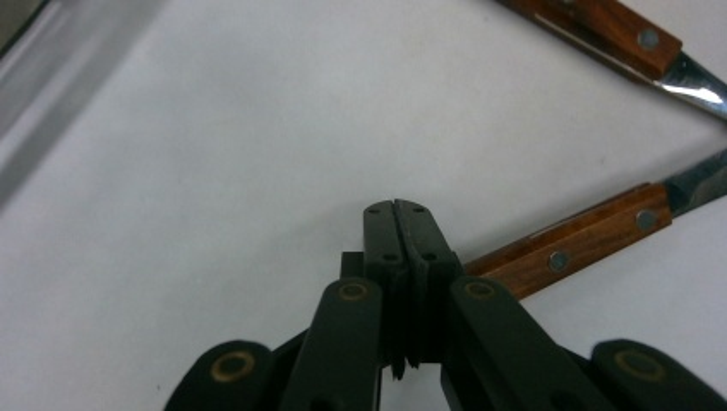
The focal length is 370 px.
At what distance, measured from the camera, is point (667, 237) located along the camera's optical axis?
112 mm

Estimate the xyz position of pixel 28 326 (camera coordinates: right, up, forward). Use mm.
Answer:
(-95, -35, 105)

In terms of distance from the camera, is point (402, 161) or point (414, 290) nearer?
point (414, 290)

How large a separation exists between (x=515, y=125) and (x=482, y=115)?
10 mm

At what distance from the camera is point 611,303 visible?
111mm

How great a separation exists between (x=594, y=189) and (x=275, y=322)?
10.3 centimetres

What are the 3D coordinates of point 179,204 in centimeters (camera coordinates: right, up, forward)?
(-5.3, 0.0, 10.7)

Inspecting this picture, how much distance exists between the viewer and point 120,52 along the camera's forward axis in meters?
0.107

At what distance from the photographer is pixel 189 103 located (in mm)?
108

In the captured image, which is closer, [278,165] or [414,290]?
[414,290]

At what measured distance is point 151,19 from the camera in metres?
0.108

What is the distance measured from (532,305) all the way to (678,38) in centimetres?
9.4

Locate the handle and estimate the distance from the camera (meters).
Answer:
(570, 250), 0.103 meters

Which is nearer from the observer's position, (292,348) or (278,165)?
(292,348)

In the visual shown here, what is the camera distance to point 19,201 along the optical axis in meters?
0.105

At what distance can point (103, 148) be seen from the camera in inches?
4.20

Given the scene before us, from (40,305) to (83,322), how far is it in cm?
1.3

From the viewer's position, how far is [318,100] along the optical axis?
0.358 feet
